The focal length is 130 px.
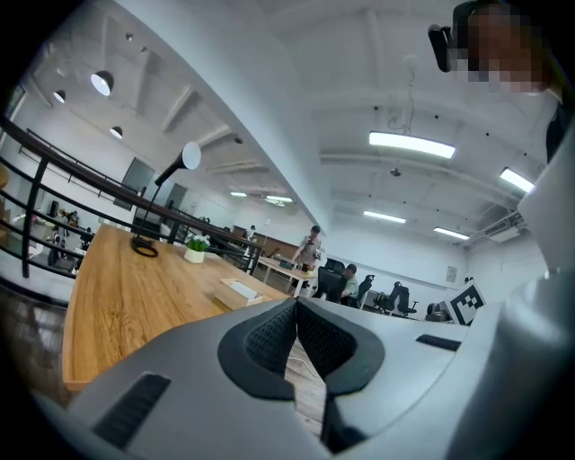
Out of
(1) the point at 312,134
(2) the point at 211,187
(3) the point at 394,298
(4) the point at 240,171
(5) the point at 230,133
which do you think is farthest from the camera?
(2) the point at 211,187

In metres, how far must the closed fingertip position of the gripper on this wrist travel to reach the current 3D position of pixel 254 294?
0.497

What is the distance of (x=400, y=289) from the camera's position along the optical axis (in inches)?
116.21

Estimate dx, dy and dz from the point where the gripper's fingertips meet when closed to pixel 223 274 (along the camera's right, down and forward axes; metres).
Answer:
(-0.454, 0.235, 0.708)

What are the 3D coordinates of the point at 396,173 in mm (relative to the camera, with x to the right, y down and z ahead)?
(1819, -984, 1918)

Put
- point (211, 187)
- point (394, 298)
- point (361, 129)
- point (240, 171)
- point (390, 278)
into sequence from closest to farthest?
1. point (361, 129)
2. point (394, 298)
3. point (390, 278)
4. point (240, 171)
5. point (211, 187)

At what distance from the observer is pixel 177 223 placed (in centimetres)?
102.8

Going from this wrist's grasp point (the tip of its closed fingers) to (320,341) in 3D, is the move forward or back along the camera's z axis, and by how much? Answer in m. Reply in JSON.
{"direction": "back", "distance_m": 0.041}

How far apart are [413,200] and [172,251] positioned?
5093 millimetres

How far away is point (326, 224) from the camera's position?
477.2 cm

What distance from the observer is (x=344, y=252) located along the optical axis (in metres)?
4.913

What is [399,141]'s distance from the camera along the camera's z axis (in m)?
1.343

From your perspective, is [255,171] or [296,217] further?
[296,217]

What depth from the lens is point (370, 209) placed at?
14.874 ft

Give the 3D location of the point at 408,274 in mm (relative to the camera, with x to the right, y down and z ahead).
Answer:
(4146, 1560, 3847)

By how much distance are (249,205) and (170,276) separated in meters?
6.335

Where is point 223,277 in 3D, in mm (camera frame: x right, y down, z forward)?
(-420, 288, 768)

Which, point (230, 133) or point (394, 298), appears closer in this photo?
point (394, 298)

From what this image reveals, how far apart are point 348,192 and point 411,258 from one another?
336.9 cm

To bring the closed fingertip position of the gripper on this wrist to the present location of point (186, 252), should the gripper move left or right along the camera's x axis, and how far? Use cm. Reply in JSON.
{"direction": "left", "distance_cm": 69.3}

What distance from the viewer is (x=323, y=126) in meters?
2.407

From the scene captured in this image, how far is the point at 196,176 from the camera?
210.70 inches

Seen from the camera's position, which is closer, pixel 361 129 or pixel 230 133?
pixel 361 129

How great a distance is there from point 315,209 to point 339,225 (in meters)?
2.059

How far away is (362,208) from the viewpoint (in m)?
4.565

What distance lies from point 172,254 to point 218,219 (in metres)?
6.096

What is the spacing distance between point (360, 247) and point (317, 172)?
3.215m
